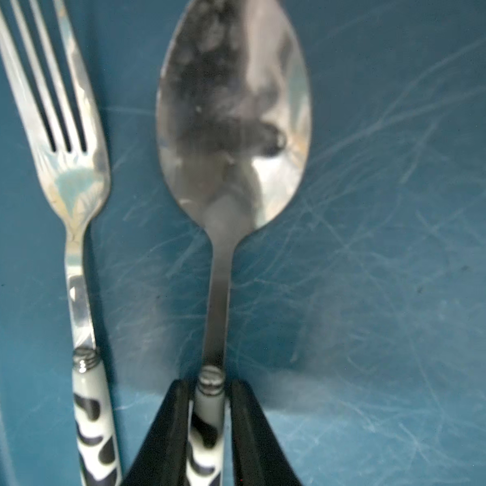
* **left-right and up-down from the tool axis to the blue tray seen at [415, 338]:** 6.5 cm right, then 2.3 cm up.
* **sideways alignment to the matching fork:** 4.2 cm left.
* **distance camera to the blue tray:** 8.6 cm.
* **the matching fork distance along gripper axis:** 1.9 cm.
